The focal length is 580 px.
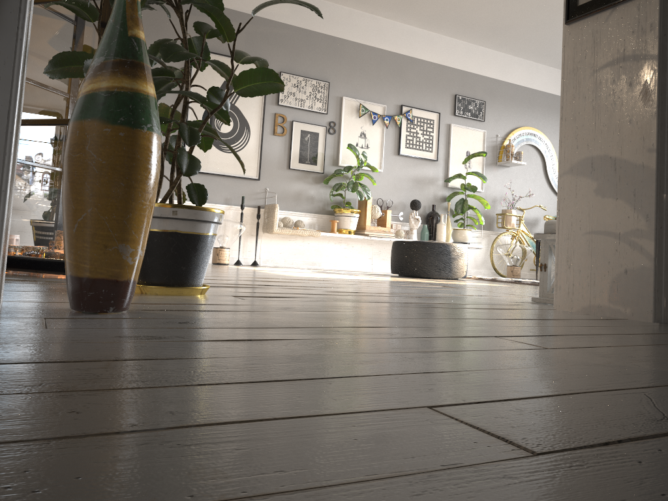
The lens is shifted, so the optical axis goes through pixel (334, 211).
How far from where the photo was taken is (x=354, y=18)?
6.66m

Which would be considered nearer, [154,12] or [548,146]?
[154,12]

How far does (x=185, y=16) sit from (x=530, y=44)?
6262 millimetres

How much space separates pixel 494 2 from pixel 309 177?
276cm

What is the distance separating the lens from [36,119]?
2511mm

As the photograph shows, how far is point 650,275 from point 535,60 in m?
6.59

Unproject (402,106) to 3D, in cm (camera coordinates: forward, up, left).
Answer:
(689, 125, -81)

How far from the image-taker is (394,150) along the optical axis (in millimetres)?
6851

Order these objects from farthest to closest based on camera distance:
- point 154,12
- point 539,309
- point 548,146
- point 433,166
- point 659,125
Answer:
point 548,146, point 433,166, point 154,12, point 539,309, point 659,125

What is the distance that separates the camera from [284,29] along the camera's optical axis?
6.24m

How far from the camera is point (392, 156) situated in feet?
22.4

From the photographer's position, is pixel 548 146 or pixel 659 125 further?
pixel 548 146

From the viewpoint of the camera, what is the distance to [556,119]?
818 cm

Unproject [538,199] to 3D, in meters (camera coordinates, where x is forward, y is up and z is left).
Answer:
(7.95, 0.15, -2.82)

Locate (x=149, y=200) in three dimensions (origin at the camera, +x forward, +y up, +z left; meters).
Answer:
(1.34, 0.02, 0.43)

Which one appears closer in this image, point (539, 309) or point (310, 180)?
point (539, 309)

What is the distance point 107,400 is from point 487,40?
7.48 meters

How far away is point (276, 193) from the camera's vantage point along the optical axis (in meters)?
6.12

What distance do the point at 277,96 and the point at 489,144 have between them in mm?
3013

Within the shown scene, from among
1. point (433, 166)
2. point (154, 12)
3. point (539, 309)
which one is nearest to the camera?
point (539, 309)

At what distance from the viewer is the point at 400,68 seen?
6.94 meters

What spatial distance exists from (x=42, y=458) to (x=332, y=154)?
6.08 meters

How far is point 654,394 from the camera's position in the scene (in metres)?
0.80
